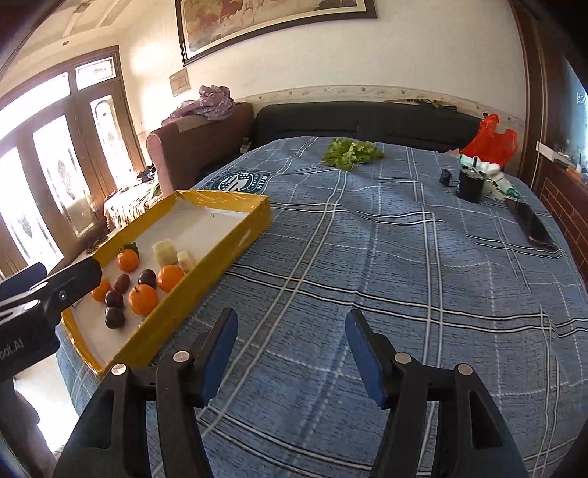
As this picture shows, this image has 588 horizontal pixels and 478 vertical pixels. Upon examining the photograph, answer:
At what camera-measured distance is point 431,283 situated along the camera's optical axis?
0.209m

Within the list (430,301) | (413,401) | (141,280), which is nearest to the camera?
(413,401)

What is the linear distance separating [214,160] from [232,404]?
1602mm

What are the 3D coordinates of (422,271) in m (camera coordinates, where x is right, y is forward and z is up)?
(0.147, 0.226, -0.034)

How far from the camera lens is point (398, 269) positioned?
23.2cm

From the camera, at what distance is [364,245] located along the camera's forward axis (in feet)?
0.881

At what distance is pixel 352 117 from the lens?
132.7 cm

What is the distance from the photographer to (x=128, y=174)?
2489mm

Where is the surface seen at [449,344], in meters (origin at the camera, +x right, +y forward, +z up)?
(0.140, 0.150, -0.092)

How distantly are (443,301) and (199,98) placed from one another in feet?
5.621

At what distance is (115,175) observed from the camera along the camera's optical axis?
229.8cm

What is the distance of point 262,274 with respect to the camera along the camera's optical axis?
0.253m

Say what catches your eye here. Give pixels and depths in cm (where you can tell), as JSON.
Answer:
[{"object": "black box", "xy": [470, 187], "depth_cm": 31.8}, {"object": "yellow-rimmed tray", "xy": [220, 257], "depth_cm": 24.4}, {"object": "red bag", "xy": [491, 141]}]

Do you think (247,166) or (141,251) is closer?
(141,251)

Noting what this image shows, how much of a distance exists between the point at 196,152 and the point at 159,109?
1.671m

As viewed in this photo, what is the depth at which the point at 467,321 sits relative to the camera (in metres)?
0.163

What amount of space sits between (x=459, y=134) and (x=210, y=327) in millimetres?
1624

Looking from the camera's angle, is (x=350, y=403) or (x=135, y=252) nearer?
(x=350, y=403)
